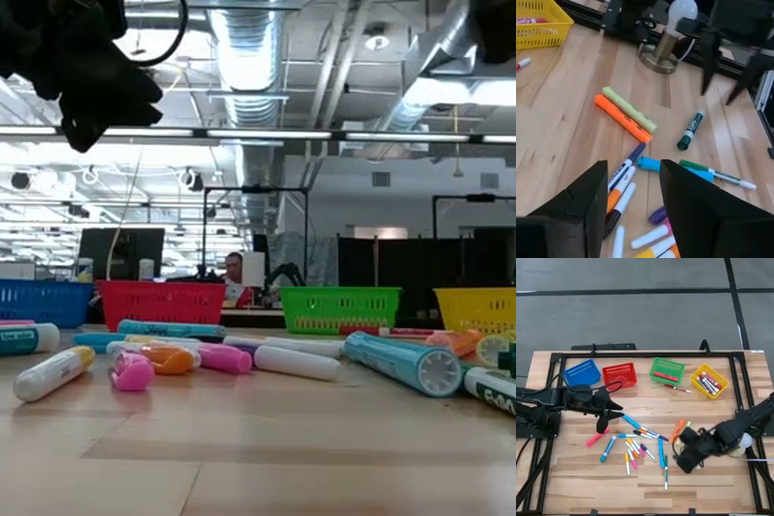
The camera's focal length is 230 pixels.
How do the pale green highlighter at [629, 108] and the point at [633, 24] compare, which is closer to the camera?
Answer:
The pale green highlighter at [629, 108] is closest.
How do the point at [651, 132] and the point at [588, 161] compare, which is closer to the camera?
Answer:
The point at [588, 161] is closest.
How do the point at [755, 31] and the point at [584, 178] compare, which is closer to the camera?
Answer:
The point at [584, 178] is closest.
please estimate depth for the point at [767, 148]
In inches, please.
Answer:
Somewhere near 20.1 inches.
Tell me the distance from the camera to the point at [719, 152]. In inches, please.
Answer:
That's 17.5 inches.
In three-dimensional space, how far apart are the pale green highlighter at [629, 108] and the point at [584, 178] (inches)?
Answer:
I'd say 12.9 inches.
